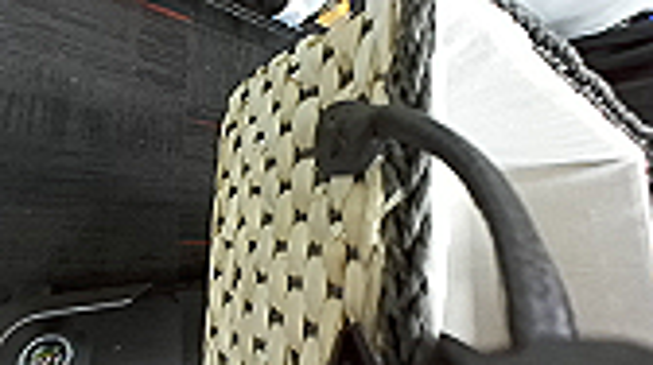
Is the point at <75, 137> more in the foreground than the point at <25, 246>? nope
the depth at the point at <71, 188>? 73.6 centimeters
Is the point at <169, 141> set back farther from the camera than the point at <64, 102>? yep
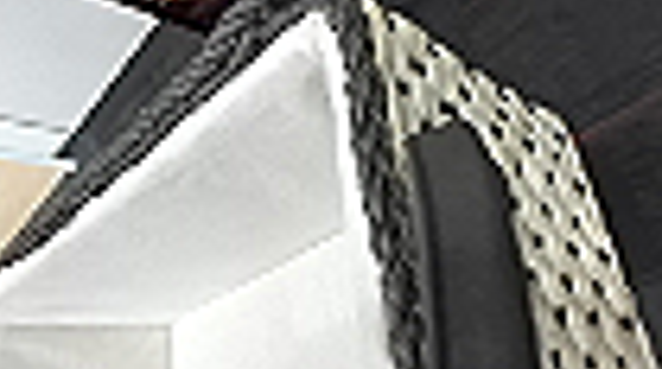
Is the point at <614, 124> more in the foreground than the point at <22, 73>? yep
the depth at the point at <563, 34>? 87.5 centimeters
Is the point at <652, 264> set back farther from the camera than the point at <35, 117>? nope
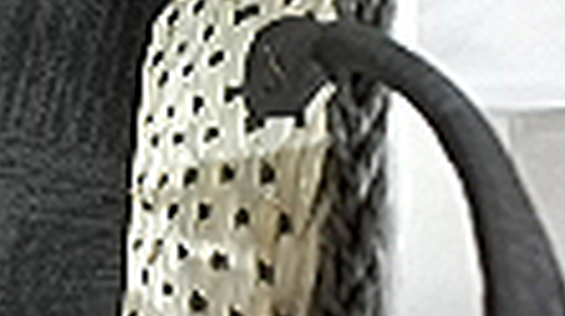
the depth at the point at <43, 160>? 29.6 centimeters
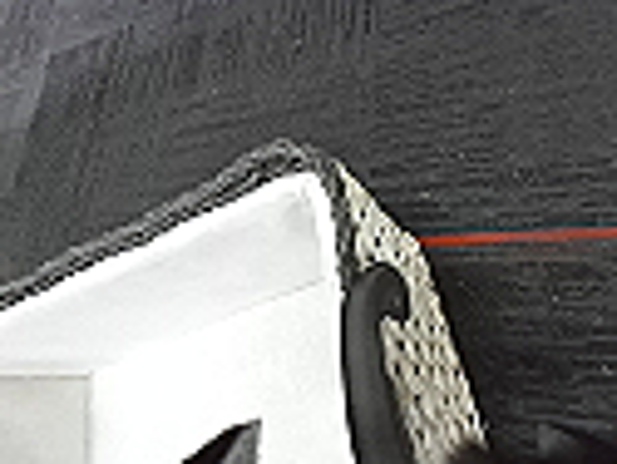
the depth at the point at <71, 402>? 43.6 centimeters
